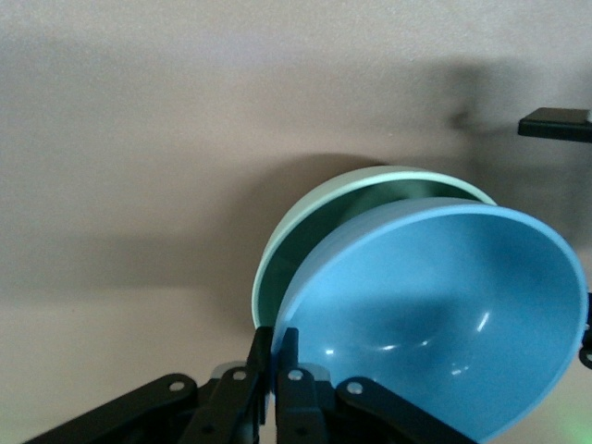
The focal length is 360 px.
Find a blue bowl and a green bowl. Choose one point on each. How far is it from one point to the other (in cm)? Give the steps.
Blue bowl: at (450, 301), depth ≈ 18.7 cm
Green bowl: at (280, 263), depth ≈ 19.0 cm
Offset across the image ≈ 9.2 cm
Depth offset = 19.0 − 18.7 = 0.3 cm
Total distance = √(offset across the image² + depth offset²) = √(9.2² + 0.3²) = 9.2 cm
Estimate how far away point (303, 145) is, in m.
0.19
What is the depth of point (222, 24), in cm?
16.2
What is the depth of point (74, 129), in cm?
17.6
